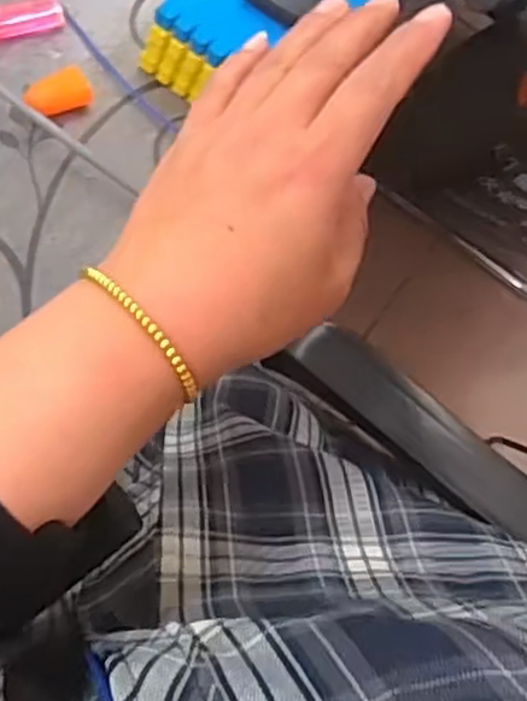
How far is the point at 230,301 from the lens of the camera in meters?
0.261

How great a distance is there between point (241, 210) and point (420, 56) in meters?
0.091

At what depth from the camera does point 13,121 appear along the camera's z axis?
0.395 meters

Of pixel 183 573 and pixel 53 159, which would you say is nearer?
pixel 183 573

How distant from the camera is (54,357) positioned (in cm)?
24.9

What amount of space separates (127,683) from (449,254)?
1.016m

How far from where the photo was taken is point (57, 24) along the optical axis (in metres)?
0.409

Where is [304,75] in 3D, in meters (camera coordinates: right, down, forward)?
(0.016, -0.106, 0.288)

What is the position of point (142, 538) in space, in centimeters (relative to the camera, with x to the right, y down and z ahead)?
(-5.4, 7.9, 34.9)

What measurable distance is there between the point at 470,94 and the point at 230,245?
920mm

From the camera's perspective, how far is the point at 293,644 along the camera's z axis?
9.66 inches

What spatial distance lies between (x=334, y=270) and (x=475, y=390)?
3.158 ft

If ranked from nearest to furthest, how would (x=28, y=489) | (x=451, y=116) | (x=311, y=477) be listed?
(x=28, y=489) → (x=311, y=477) → (x=451, y=116)

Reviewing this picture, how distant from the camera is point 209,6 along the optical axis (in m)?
0.383

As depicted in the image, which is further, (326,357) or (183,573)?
(326,357)

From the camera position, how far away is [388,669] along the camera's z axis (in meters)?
0.228

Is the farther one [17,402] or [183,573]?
[183,573]

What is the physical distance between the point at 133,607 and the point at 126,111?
0.826ft

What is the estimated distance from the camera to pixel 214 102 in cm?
30.0

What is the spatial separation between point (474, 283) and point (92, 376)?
1.016 m

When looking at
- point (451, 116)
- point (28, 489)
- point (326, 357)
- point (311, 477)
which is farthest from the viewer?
point (451, 116)

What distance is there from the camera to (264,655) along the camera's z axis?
24.7 cm

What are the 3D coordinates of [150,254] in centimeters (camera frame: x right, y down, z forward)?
(-4.0, -3.4, 26.5)
